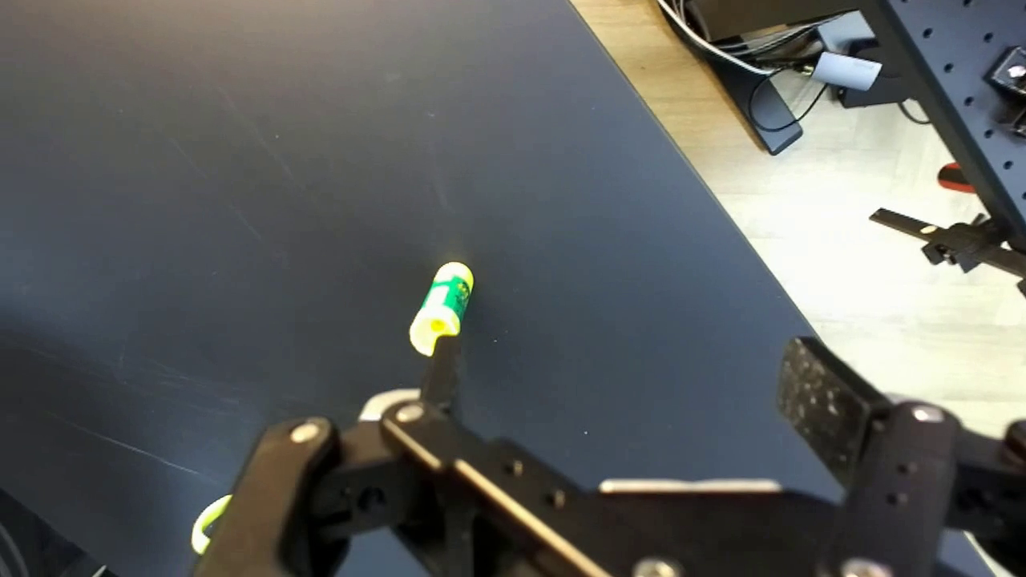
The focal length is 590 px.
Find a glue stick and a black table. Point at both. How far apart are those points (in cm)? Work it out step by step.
Glue stick: at (443, 308), depth ≈ 38.9 cm
Black table: at (521, 176), depth ≈ 45.6 cm
Difference in the image plane ≈ 11.3 cm
Depth difference = 45.6 − 38.9 = 6.7 cm
Straight-line distance = √(difference in the image plane² + depth difference²) = √(11.3² + 6.7²) = 13.1 cm
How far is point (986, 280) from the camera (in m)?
1.271
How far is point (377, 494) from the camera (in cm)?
11.4
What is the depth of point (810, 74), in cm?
109.8
